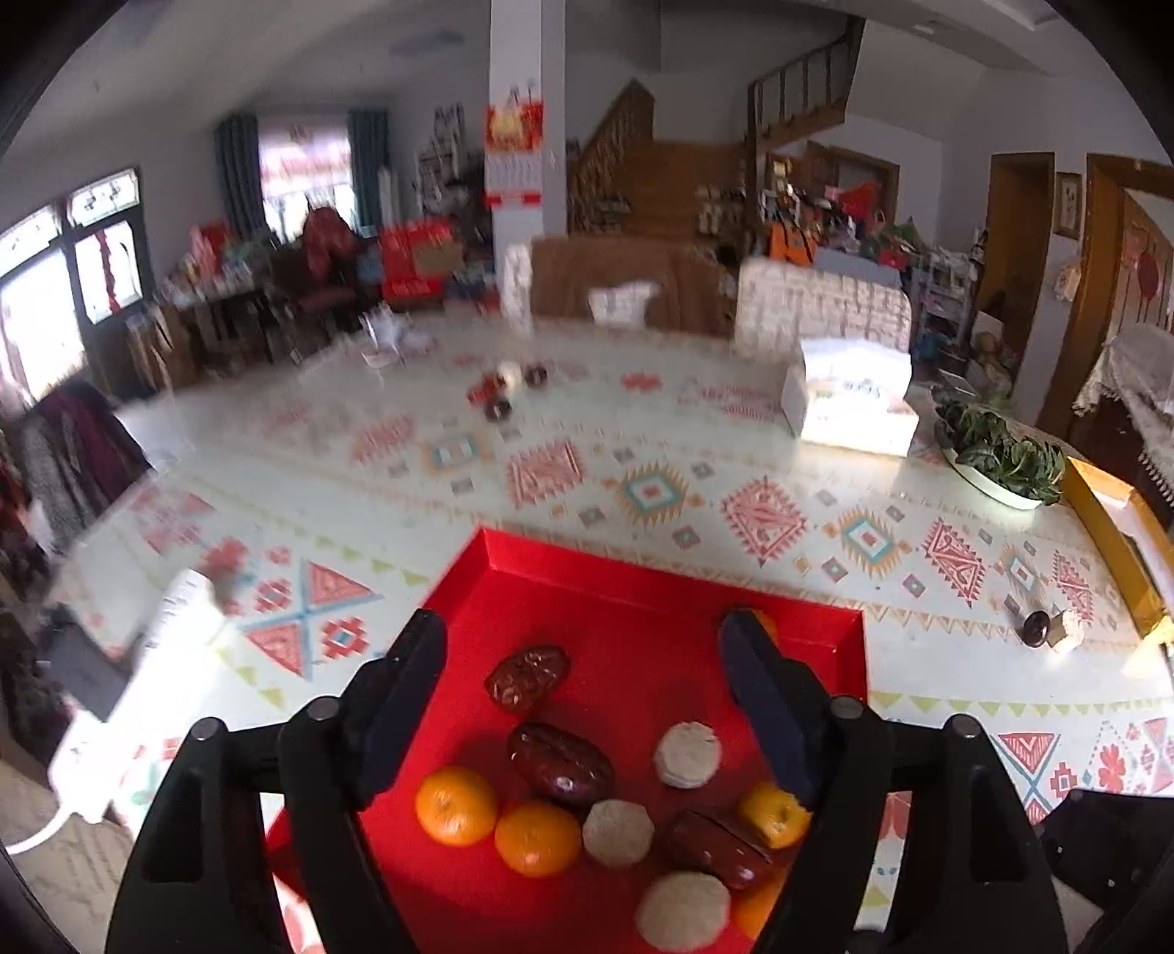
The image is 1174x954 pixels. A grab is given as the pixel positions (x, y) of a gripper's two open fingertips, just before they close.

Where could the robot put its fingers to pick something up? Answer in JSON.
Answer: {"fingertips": [[633, 743], [726, 791]]}

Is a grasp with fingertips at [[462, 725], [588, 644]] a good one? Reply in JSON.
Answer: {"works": true}

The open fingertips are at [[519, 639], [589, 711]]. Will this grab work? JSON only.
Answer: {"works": true}

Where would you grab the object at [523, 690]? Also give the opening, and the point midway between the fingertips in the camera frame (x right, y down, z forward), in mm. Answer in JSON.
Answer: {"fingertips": [[489, 663], [572, 713]], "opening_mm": 53, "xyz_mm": [-29, 99, 215]}

